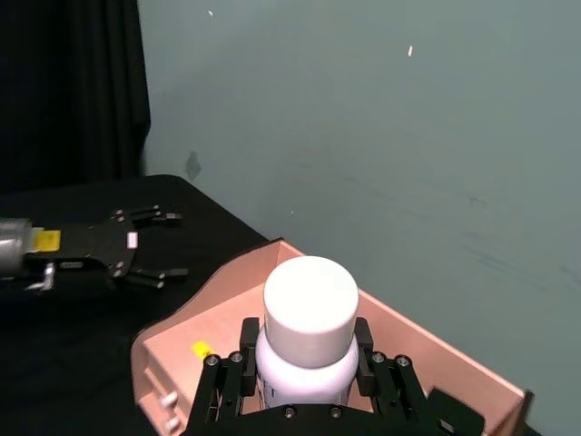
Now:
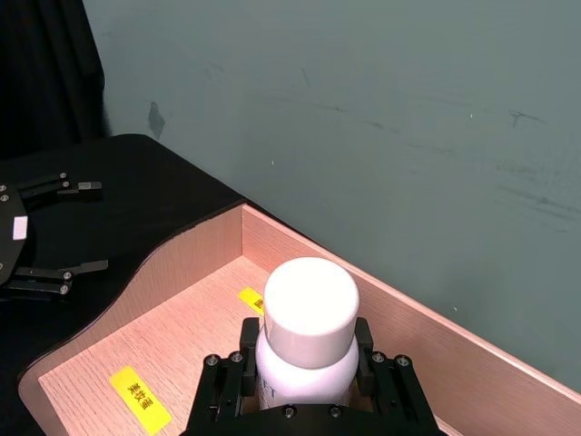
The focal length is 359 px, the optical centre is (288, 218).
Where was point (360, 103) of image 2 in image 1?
[367, 176]
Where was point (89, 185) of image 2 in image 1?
[173, 216]
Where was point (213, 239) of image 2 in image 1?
[259, 263]
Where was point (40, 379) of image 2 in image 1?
[145, 341]
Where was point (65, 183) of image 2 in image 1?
[158, 213]
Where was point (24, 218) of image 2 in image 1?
[135, 234]
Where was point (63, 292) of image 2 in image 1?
[159, 286]
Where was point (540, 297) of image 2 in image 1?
[488, 328]
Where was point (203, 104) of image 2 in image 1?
[239, 160]
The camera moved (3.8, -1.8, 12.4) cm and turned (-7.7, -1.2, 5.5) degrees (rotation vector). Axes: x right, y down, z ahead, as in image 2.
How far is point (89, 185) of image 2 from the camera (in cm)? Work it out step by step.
Match in image 1: (173, 216)
Lens distortion: small
With the camera's turn undone = (173, 216) rotated by (7.7, 1.2, -5.5) degrees = (178, 178)
Disparity in x = 178 - 89 = 89 px
Pixels from centre = 178 - 288 = -110 px
Depth = (focal length · move right - pixels from centre · move ahead) / disparity = (359 · 3.8 - (-110) · 12.4) / 89 = (1364.2 - (-1364)) / 89 = 2728.2 / 89 = 30.7 cm
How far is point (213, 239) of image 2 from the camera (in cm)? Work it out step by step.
Match in image 1: (259, 263)
Lens distortion: small
With the camera's turn undone = (259, 263) rotated by (7.7, 1.2, -5.5) degrees = (269, 217)
Disparity in x = 269 - 213 = 56 px
Pixels from centre = 269 - 288 = -19 px
Depth = (focal length · move right - pixels from centre · move ahead) / disparity = (359 · 3.8 - (-19) · 12.4) / 56 = (1364.2 - (-235.6)) / 56 = 1599.8 / 56 = 28.6 cm
